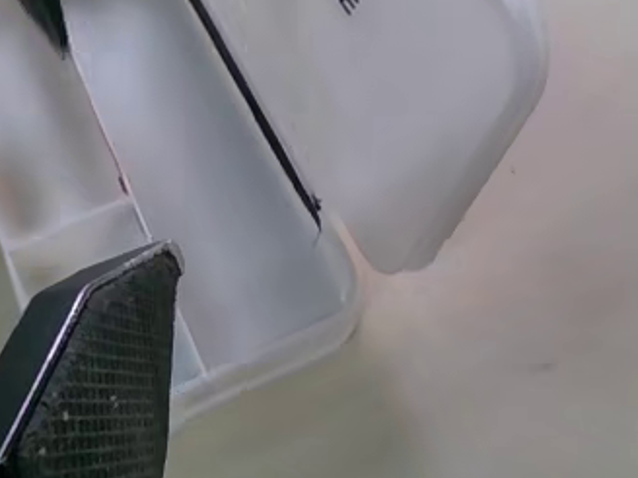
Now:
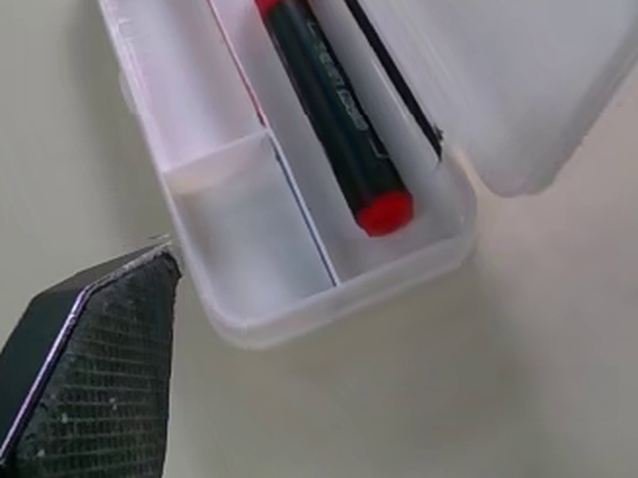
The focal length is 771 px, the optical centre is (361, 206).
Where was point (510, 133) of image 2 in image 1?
[391, 205]
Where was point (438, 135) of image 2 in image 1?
[316, 204]
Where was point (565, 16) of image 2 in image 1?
[444, 83]
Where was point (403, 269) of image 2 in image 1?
[278, 353]
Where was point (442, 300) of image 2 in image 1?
[322, 385]
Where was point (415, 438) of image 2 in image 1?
out of view
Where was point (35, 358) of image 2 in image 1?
on the gripper
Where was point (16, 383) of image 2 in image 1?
on the gripper
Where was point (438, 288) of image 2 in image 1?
[317, 372]
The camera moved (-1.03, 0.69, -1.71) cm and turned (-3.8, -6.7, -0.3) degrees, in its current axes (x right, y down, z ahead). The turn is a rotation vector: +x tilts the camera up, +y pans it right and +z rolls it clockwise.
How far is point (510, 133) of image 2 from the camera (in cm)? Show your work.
In image 1: (391, 205)
Lens distortion: small
With the camera's turn undone = (391, 205) rotated by (3.8, 6.7, 0.3) degrees = (482, 154)
Shift in x = 482 - 510 = -28 px
Pixels from centre = 482 - 361 = 121 px
Depth = (focal length * move right - pixels from centre * move ahead) / shift = (771 * (-1.03) - 121 * (-1.71)) / (-28) = (-794.13 - (-206.91)) / (-28) = -587.22 / (-28) = 21.0 cm
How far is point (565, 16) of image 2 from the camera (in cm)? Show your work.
In image 1: (444, 83)
Lens distortion: small
With the camera's turn undone = (444, 83) rotated by (3.8, 6.7, 0.3) degrees = (539, 28)
Shift in x = 539 - 565 = -26 px
Pixels from centre = 539 - 361 = 178 px
Depth = (focal length * move right - pixels from centre * move ahead) / shift = (771 * (-1.03) - 178 * (-1.71)) / (-26) = (-794.13 - (-304.38)) / (-26) = -489.75 / (-26) = 18.8 cm
